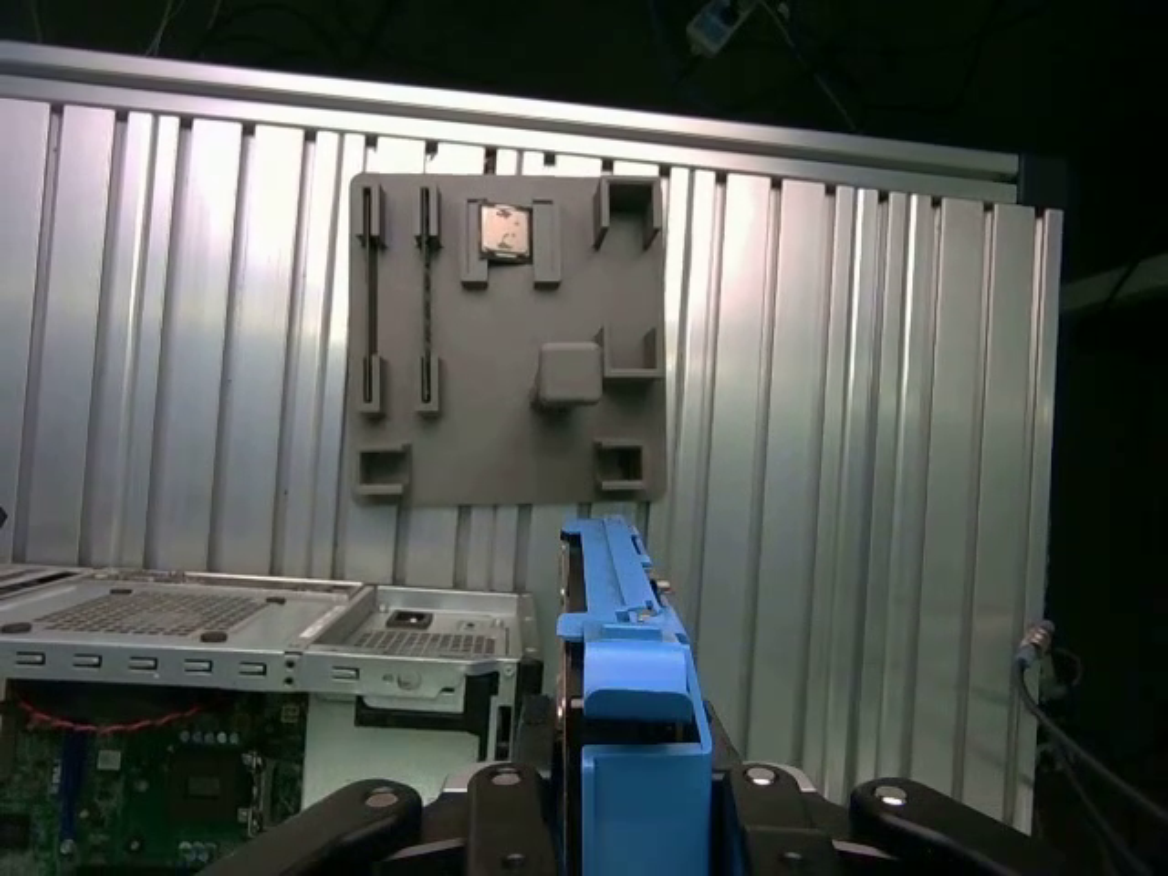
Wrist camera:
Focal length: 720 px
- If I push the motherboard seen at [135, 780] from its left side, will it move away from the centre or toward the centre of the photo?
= toward the centre
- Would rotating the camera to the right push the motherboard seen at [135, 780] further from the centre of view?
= yes
